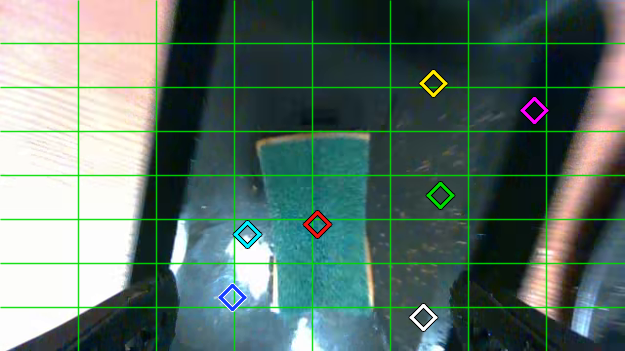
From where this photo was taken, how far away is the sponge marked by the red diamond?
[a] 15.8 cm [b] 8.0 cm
[a]
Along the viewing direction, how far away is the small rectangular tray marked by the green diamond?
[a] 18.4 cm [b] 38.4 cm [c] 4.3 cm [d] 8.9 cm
[a]
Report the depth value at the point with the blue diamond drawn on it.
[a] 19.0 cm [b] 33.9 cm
[a]
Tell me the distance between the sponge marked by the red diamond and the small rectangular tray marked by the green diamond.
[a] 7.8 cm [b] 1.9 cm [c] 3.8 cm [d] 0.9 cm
[a]
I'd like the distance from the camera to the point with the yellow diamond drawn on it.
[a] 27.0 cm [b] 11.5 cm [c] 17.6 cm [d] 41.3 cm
[c]
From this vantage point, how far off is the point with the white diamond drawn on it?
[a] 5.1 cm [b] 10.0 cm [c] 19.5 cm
[c]
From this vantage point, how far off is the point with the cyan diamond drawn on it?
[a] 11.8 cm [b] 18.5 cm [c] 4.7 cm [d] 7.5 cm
[b]
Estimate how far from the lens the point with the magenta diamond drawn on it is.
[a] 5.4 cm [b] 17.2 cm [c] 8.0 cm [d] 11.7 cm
[b]
